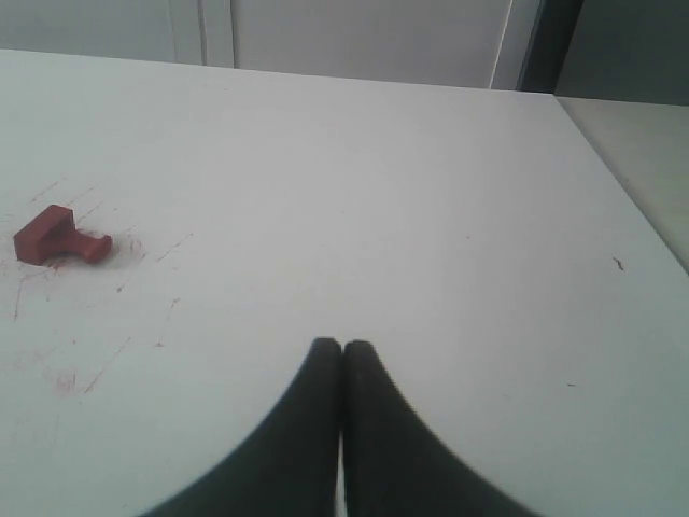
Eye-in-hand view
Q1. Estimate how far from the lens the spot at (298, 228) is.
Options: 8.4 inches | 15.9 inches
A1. 15.9 inches

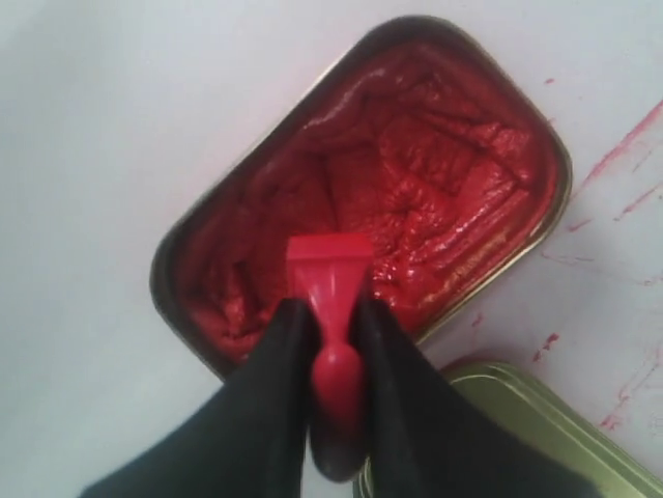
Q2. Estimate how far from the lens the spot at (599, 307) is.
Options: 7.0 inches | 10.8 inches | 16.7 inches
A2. 7.0 inches

